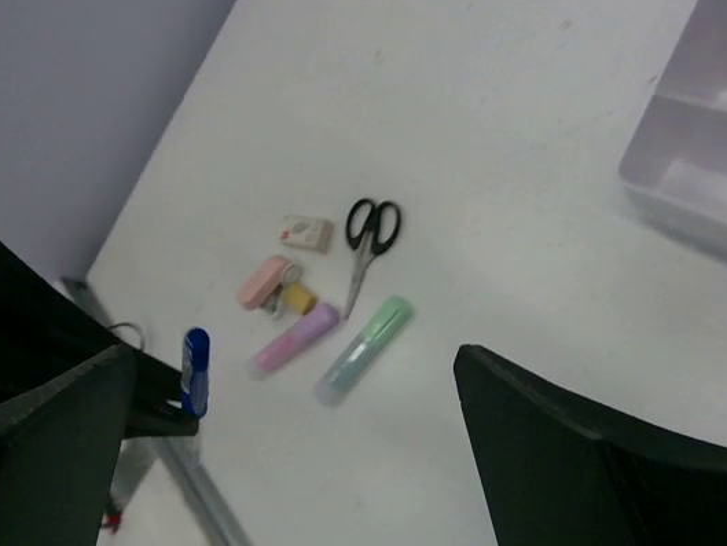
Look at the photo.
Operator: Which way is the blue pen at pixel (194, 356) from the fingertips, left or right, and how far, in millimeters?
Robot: 40 mm left
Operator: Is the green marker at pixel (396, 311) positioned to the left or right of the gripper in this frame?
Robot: right
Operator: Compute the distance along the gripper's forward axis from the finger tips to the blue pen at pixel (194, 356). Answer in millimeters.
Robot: about 39 mm
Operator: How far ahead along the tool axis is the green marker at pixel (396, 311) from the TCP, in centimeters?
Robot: about 20.4 cm
